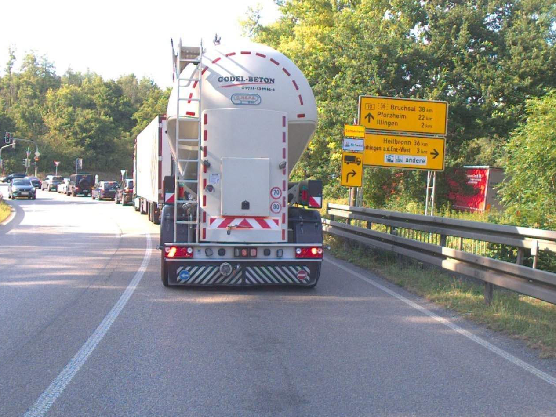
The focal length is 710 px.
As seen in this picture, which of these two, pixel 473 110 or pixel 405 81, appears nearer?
pixel 473 110

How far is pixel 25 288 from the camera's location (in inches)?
414

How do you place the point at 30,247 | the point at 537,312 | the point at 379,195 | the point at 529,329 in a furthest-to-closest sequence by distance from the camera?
the point at 379,195
the point at 30,247
the point at 537,312
the point at 529,329

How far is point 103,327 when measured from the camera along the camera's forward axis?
7763 millimetres

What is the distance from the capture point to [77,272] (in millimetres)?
12538

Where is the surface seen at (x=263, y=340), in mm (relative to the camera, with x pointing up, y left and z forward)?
(-1298, 153, 7338)

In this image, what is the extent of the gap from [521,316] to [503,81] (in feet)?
67.8

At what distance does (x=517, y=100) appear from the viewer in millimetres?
28667

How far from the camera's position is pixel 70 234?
22.0 metres

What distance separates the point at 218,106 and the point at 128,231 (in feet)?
44.4

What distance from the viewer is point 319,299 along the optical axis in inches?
410

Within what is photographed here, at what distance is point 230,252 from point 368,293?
86.0 inches

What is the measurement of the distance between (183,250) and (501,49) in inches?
898

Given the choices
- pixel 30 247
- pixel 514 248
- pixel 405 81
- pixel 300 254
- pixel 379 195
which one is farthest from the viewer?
pixel 379 195

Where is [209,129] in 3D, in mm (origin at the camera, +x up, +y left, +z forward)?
(1165, 1061, 10940)

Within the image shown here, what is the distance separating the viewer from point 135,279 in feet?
38.7

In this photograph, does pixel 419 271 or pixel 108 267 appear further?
pixel 108 267

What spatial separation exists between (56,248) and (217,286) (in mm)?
7671

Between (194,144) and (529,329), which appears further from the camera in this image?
(194,144)

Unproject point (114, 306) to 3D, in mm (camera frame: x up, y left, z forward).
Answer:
(-1198, 2110, 9149)

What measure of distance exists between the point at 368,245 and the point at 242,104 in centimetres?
655

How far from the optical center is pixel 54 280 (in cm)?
1148

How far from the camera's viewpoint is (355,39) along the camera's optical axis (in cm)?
2819
